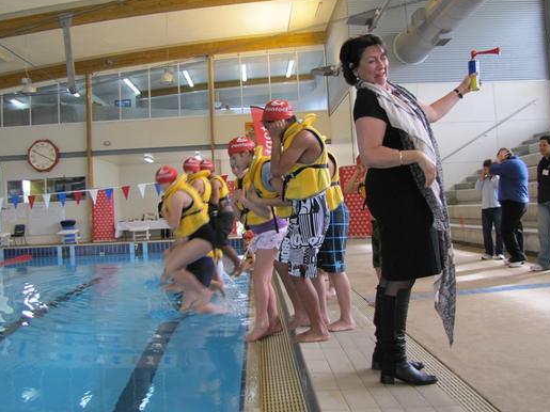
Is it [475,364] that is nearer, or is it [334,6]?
[475,364]

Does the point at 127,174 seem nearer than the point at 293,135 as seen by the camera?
No

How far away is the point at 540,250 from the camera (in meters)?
5.24

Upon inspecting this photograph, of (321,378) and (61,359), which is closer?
(321,378)

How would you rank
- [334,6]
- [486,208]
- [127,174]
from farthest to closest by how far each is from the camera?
1. [127,174]
2. [334,6]
3. [486,208]

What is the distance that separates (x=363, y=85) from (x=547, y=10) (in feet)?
41.9

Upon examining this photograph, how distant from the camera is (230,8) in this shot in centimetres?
1291

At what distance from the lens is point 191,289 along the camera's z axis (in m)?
4.63

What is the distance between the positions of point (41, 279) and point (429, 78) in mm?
10020

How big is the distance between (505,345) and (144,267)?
25.9 feet

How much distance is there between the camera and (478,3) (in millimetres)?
7945

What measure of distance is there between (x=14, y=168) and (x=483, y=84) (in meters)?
15.8

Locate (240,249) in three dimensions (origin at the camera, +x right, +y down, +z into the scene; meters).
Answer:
(-0.97, 1.22, 12.74)

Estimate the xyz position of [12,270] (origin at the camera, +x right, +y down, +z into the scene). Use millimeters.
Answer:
(-5737, 1410, 9747)

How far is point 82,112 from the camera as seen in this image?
16606 mm

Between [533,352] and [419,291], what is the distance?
6.16 feet

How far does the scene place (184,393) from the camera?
8.74 ft

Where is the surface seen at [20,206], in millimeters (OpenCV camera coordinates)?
(-9407, 18, 16491)

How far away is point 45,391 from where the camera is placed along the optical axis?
9.07 ft

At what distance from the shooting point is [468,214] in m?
9.36

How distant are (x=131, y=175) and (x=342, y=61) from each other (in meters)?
17.7

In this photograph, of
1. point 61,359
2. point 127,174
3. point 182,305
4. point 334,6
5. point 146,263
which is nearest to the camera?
point 61,359

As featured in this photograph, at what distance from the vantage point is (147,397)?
2630 millimetres
